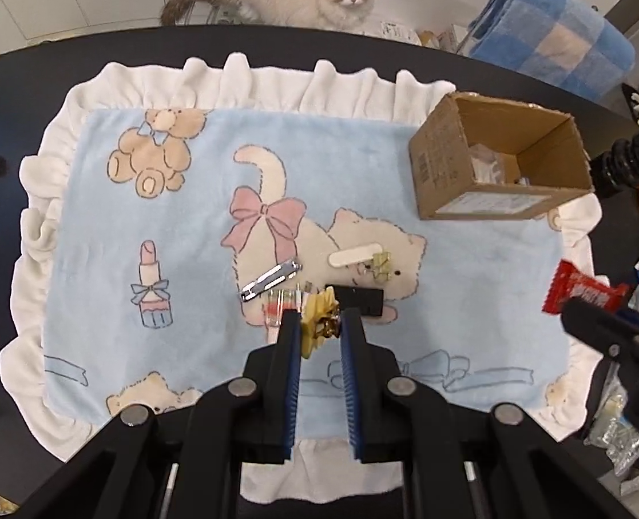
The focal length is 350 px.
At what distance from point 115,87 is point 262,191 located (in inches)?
10.77

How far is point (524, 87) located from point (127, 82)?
674 mm

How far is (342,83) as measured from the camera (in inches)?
17.59

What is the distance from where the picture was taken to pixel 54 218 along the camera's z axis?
1.141 ft

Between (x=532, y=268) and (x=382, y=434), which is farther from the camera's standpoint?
(x=532, y=268)

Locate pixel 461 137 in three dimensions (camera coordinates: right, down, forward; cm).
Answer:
(13.7, -11.5, 30.3)

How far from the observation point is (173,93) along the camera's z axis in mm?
401

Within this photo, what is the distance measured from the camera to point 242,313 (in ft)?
1.24

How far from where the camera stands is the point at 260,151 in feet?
1.34

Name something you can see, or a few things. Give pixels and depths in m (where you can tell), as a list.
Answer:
- gold star hair clip (320,321)
- blue blanket (473,284): 0.422 m

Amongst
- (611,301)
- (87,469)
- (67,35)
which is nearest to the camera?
(87,469)

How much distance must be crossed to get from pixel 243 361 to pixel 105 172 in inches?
11.35

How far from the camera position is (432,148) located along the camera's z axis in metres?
0.36

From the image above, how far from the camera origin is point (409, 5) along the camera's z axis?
3.650ft

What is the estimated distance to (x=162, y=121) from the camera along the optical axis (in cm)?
38.9

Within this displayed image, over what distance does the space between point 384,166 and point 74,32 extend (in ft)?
5.64

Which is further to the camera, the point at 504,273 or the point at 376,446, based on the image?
the point at 504,273

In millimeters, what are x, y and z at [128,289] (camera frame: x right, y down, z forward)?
(-217, 38, 358)
